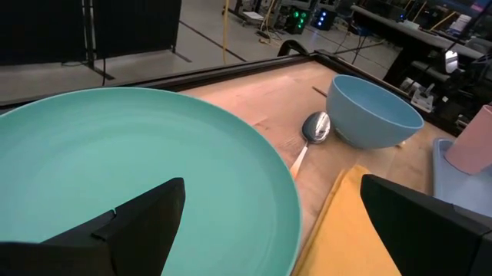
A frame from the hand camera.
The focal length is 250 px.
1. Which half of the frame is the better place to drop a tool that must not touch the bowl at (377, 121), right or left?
left
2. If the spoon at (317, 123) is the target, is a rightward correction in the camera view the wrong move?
no
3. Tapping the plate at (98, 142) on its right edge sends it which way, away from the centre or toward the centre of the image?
away from the centre
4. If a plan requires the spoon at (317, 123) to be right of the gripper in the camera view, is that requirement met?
yes
